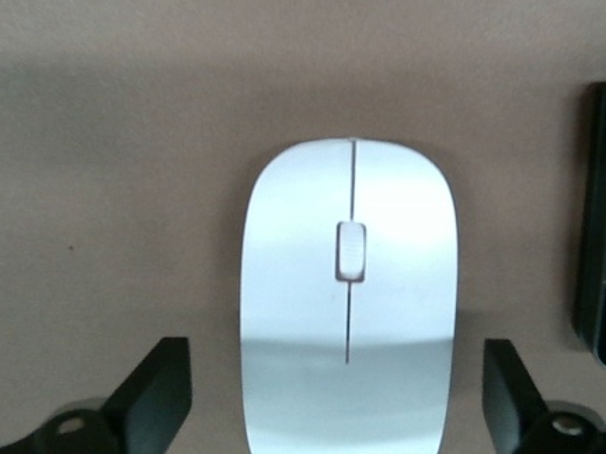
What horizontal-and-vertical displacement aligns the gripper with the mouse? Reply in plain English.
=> Approximately 0.2 inches right and 1.2 inches up.
